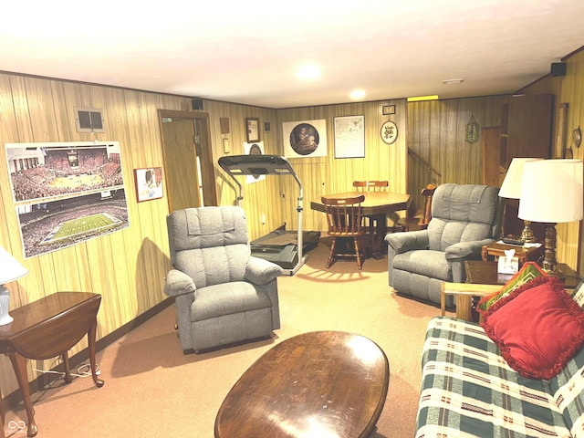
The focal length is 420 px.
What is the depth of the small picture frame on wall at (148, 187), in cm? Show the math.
Edges: (148, 167), (148, 201)
True size ≈ 32.5 cm
Size in the image = 201 - 167 = 34 px
Distance = focal length × true size / size in the image = 420 × 32.5 / 34 = 401.5 cm
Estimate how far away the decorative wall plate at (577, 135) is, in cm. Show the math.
Edges: (578, 126), (578, 148)
True size ≈ 17.3 cm
Size in the image = 148 - 126 = 22 px
Distance = focal length × true size / size in the image = 420 × 17.3 / 22 = 330.3 cm
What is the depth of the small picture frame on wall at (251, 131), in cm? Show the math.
Edges: (251, 117), (252, 142)
True size ≈ 38.2 cm
Size in the image = √((252 - 251)² + (142 - 117)²) = 25 px
Distance = focal length × true size / size in the image = 420 × 38.2 / 25 = 641.8 cm
